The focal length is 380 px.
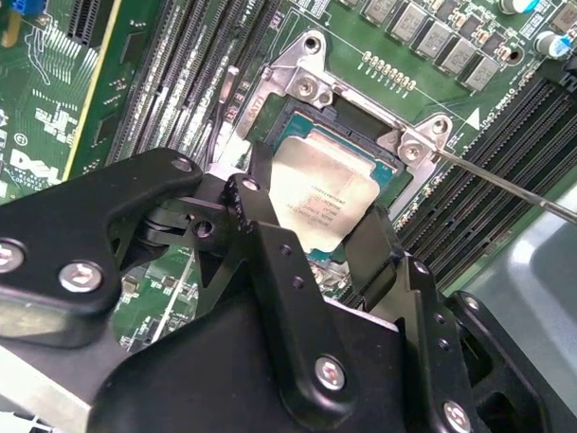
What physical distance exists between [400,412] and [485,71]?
0.363 feet

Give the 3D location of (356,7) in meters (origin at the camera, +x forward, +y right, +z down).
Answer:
(0.119, 0.022, -0.067)

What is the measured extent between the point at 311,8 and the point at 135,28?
0.056 m

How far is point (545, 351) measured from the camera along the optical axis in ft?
0.442

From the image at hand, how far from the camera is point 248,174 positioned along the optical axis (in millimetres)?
118

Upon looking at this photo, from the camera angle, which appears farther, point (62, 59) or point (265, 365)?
point (62, 59)

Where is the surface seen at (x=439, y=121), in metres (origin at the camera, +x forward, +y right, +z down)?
(0.140, 0.057, -0.036)

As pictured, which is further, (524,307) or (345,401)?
(524,307)

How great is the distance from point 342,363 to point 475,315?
0.061 metres

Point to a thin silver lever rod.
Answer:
(506, 185)

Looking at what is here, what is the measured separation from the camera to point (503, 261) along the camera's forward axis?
0.168 meters

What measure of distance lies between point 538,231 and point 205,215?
0.470ft

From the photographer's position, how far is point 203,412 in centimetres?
5.5

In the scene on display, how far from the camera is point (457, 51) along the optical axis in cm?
12.2

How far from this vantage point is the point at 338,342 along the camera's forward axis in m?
0.068

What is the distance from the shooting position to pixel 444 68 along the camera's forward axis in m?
0.127

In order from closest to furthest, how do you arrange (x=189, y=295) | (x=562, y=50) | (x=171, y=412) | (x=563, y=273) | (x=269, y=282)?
(x=171, y=412) → (x=269, y=282) → (x=562, y=50) → (x=563, y=273) → (x=189, y=295)

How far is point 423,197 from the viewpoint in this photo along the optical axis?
6.16 inches
